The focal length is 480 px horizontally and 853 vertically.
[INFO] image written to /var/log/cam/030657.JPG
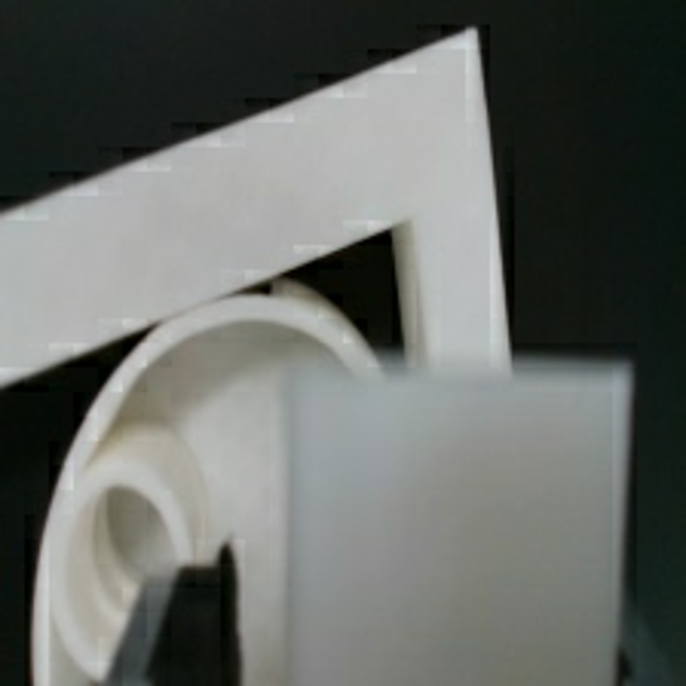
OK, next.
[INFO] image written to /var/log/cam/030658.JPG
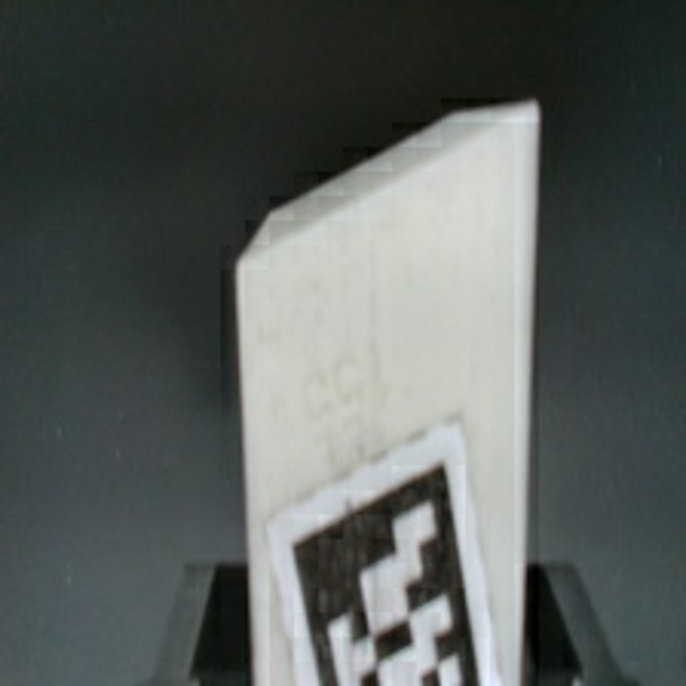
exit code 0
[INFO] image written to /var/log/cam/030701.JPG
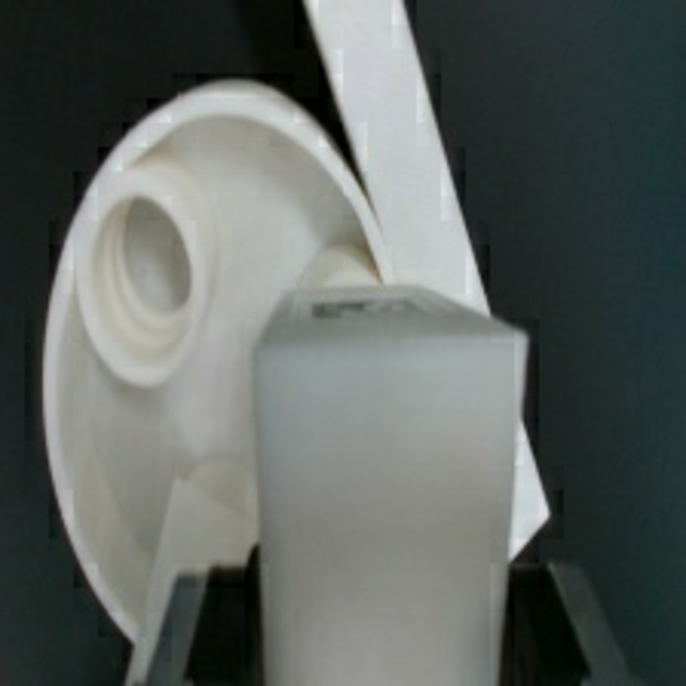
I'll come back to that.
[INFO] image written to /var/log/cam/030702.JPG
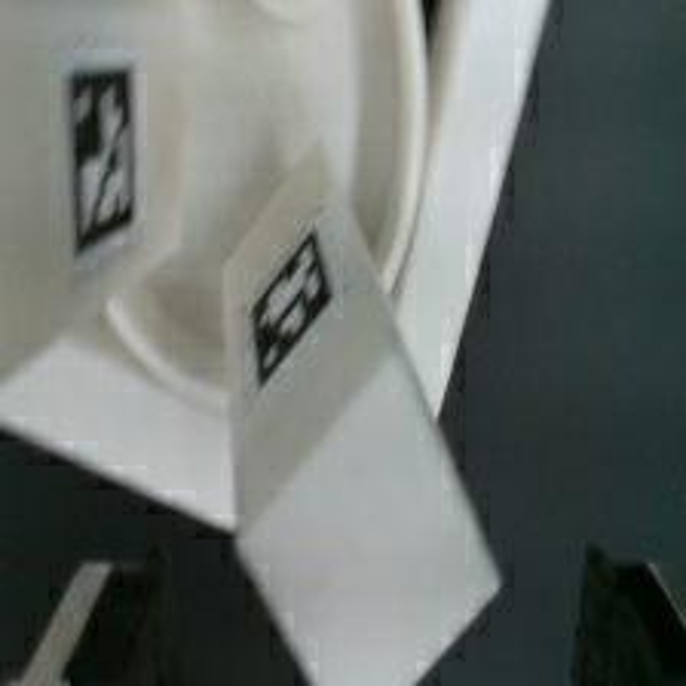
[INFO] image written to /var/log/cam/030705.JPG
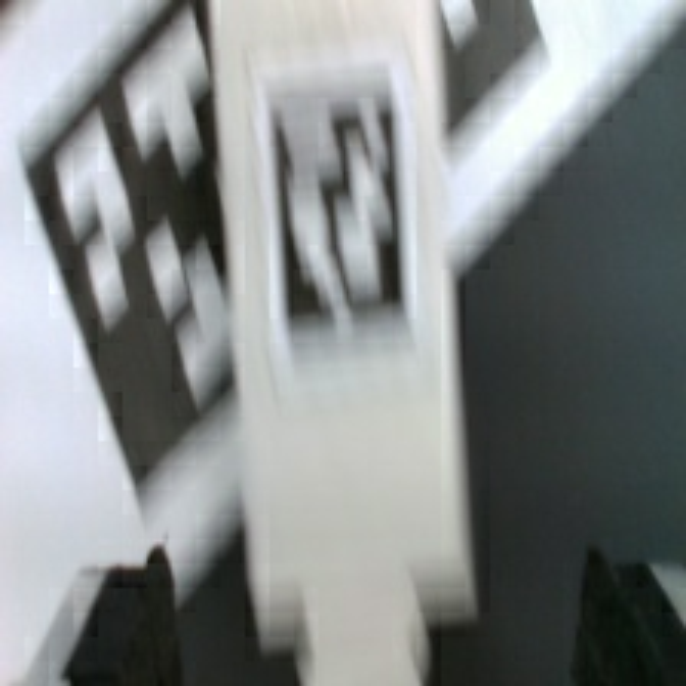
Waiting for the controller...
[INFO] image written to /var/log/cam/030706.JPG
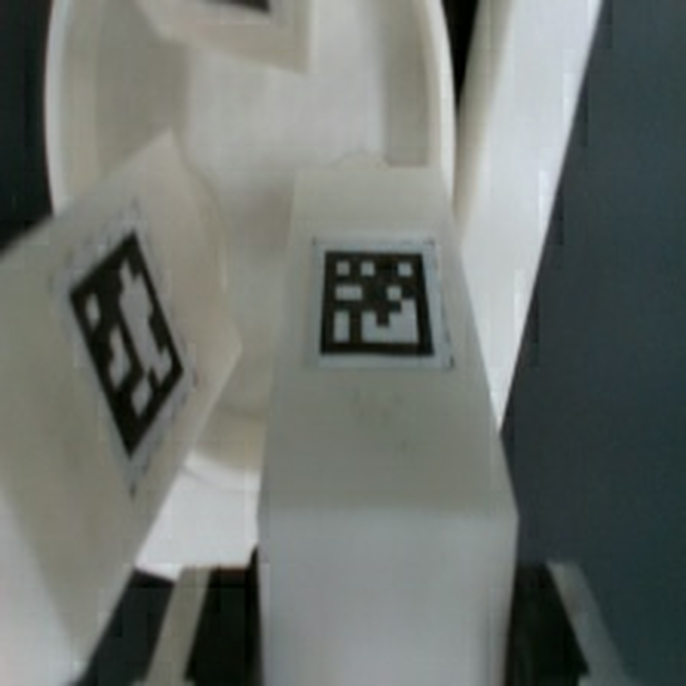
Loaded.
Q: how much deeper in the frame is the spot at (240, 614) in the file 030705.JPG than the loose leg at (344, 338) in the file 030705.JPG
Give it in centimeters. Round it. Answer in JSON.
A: {"value_cm": 3}
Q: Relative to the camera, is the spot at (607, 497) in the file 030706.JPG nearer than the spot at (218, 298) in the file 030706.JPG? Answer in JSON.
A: {"value": false}
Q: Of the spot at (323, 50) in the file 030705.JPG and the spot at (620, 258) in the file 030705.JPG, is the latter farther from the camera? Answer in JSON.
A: {"value": true}
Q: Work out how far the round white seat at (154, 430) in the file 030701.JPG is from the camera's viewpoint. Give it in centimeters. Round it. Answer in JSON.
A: {"value_cm": 16}
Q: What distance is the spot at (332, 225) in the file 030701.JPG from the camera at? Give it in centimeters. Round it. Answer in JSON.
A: {"value_cm": 14}
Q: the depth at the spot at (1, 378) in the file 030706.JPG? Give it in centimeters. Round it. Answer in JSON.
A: {"value_cm": 7}
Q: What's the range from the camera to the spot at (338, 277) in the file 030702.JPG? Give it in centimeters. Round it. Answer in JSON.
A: {"value_cm": 10}
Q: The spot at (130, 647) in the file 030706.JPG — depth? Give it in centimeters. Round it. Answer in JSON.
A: {"value_cm": 18}
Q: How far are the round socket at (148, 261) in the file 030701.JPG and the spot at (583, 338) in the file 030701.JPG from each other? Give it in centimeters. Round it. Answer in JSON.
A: {"value_cm": 15}
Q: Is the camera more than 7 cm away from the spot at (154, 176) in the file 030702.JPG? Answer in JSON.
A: {"value": true}
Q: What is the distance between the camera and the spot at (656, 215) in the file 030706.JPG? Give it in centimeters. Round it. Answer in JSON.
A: {"value_cm": 16}
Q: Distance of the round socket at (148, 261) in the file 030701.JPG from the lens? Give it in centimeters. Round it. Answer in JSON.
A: {"value_cm": 15}
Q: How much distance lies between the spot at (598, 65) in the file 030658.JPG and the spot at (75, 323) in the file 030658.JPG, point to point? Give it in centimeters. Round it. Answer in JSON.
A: {"value_cm": 11}
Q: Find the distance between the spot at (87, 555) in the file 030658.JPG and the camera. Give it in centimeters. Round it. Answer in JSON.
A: {"value_cm": 10}
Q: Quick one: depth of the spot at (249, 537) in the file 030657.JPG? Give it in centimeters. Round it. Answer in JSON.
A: {"value_cm": 14}
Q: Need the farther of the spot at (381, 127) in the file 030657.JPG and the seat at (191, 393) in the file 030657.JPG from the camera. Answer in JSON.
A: {"value": "seat at (191, 393) in the file 030657.JPG"}
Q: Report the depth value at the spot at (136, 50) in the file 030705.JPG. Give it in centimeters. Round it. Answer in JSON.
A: {"value_cm": 11}
